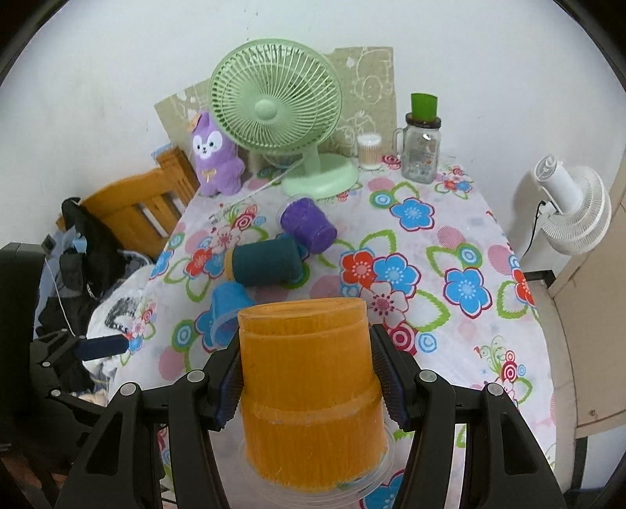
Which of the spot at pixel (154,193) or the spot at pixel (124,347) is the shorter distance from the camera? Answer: Going with the spot at pixel (124,347).
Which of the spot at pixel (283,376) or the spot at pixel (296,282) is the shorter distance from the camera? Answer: Going with the spot at pixel (283,376).
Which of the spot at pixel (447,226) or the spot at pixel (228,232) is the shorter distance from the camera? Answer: Going with the spot at pixel (447,226).
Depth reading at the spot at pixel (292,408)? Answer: The camera is 7.3 centimetres from the spot at pixel (292,408).
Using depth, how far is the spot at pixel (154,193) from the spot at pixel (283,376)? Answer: Somewhere around 78.7 centimetres.
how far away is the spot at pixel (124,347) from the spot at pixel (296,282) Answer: They're about 25.5 centimetres apart.
